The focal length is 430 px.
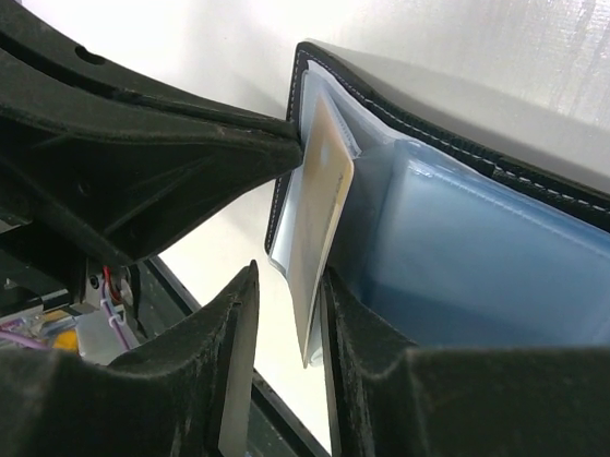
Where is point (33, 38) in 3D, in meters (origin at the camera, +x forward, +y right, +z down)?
(0.121, -0.078, -0.055)

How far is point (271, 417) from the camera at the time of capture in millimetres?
281

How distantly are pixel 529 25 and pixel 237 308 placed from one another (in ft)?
0.326

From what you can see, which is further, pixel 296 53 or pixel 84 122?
pixel 296 53

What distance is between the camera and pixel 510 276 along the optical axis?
0.354 ft

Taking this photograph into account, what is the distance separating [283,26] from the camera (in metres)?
0.171

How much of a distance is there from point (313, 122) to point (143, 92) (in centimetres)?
5.9

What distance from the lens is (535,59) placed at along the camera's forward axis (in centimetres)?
10.4

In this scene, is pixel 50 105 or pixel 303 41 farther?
pixel 303 41

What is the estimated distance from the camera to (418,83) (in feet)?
0.428

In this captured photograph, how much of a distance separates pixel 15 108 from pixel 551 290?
0.139m

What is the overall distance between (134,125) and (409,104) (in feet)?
0.281

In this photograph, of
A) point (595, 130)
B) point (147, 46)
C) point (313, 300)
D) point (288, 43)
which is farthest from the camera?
point (147, 46)

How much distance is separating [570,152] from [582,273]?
2.9 cm

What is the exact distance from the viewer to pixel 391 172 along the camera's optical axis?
117 millimetres

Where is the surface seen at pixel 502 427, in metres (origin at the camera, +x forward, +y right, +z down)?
(0.031, 0.014, 0.014)

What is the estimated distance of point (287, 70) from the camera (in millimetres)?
175

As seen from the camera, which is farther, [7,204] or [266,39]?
[266,39]

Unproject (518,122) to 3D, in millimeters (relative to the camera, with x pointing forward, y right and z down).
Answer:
(111, 56, -28)

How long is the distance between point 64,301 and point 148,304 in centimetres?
29.0

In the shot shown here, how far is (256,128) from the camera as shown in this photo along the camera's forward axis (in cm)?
16.0

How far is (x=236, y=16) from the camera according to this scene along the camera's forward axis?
193 mm

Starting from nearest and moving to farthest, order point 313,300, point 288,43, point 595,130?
point 595,130 < point 313,300 < point 288,43
